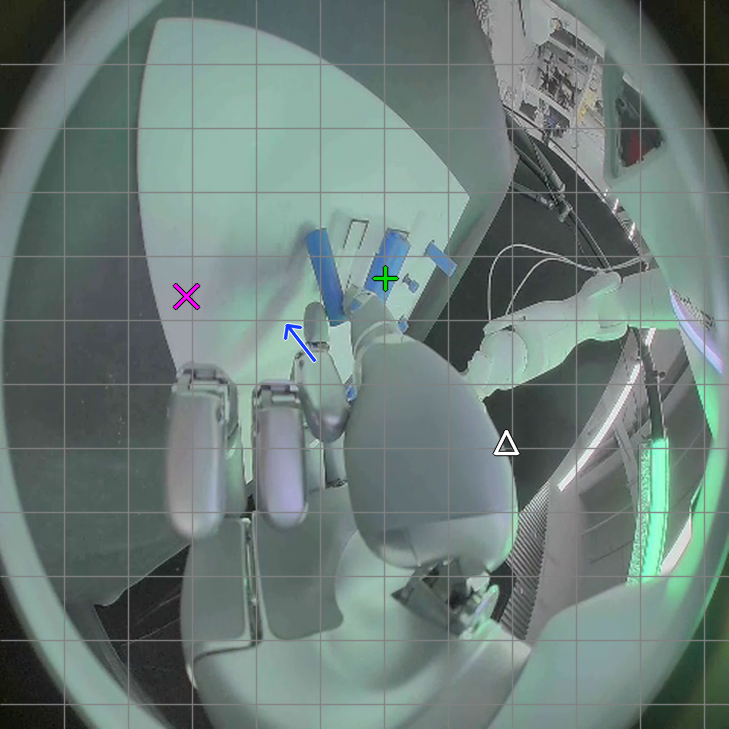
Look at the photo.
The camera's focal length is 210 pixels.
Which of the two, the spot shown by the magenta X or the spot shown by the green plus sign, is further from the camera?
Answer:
I'd go with the spot shown by the green plus sign.
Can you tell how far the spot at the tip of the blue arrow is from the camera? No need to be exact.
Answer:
I'd say 15 centimeters.
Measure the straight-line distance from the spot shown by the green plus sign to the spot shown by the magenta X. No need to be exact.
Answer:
About 15 centimeters apart.
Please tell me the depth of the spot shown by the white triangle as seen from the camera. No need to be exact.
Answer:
It's roughly 81 centimeters from the lens.
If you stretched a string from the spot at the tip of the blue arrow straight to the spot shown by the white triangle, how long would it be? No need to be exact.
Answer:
About 107 centimeters apart.
